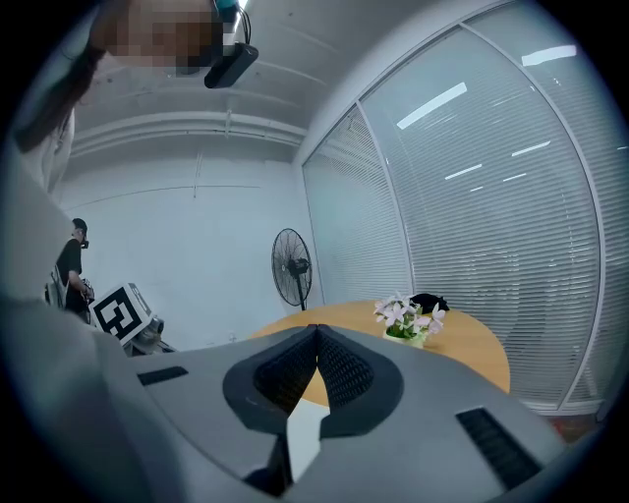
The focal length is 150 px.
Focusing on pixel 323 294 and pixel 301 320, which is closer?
pixel 301 320

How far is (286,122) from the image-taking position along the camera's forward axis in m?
1.649

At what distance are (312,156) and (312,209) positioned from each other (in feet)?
2.237

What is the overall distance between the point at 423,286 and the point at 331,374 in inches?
38.18

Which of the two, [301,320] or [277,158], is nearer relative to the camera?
[301,320]

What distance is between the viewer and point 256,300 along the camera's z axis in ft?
5.211

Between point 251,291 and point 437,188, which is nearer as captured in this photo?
point 437,188

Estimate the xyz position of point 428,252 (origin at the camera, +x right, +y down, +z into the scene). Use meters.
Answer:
(0.661, 0.017, 0.745)

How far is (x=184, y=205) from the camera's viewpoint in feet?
4.385

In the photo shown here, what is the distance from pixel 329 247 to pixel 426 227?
0.964m

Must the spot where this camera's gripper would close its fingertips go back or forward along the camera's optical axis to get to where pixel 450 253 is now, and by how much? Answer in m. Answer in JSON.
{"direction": "forward", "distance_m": 0.533}

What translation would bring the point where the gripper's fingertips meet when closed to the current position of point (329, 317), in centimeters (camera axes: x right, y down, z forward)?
(8.3, 32.4, 67.3)

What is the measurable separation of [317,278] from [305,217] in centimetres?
79.9

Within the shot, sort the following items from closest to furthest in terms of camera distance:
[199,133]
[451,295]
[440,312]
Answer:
[440,312] → [451,295] → [199,133]

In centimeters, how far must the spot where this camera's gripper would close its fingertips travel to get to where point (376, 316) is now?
71.0

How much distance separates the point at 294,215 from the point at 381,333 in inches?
68.38

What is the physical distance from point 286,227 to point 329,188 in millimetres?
751

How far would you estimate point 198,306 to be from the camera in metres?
1.292

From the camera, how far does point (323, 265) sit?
1686 millimetres

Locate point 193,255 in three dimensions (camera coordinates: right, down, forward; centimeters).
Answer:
(-133.6, 6.4, 134.2)

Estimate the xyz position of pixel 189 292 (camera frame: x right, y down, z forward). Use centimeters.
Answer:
(-135.8, 45.3, 127.1)

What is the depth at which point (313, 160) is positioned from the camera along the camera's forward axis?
66.03 inches

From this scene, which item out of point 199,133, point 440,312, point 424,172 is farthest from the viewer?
point 199,133

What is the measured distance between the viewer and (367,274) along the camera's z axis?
1163mm

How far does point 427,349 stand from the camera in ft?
1.113

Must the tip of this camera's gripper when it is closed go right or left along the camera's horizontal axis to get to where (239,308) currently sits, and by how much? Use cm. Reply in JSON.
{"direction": "left", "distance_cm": 85.2}

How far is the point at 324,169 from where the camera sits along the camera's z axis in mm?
1501
